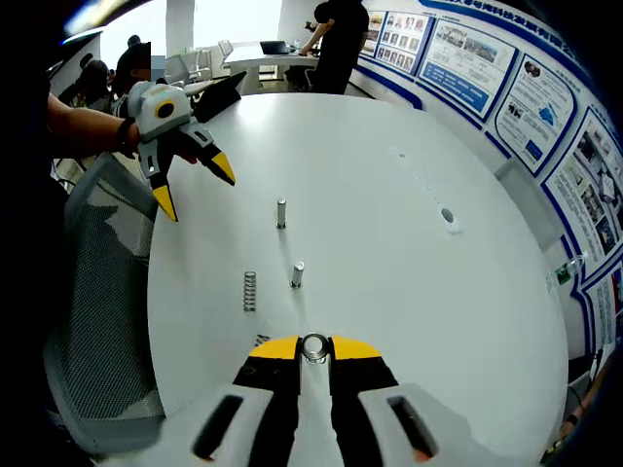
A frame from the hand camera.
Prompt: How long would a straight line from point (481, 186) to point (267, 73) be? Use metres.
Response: 4.226 m

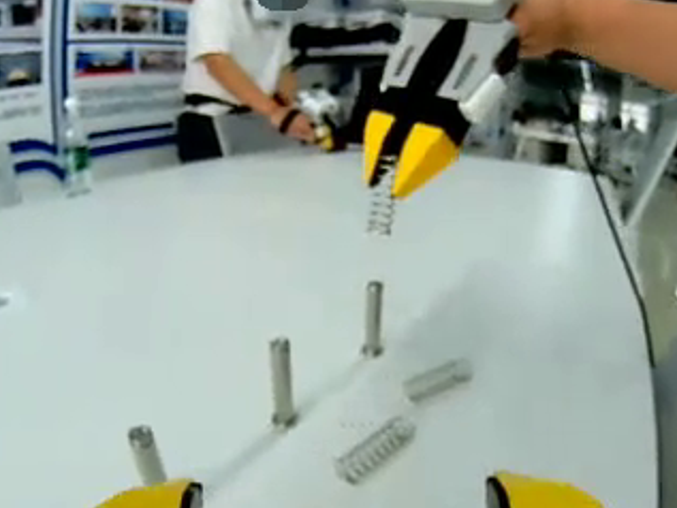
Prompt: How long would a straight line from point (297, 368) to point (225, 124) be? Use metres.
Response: 1.300 m

